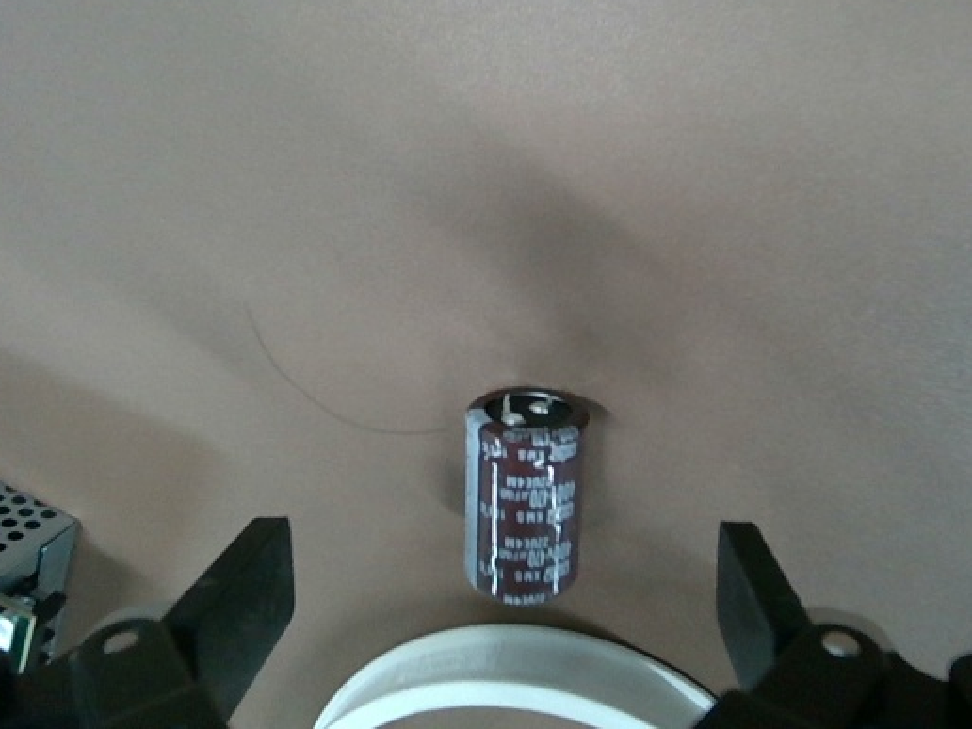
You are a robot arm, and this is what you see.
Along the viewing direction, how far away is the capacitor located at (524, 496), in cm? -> 17.2 cm
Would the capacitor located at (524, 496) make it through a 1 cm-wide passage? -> no
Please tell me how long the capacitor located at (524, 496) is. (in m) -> 0.053 m
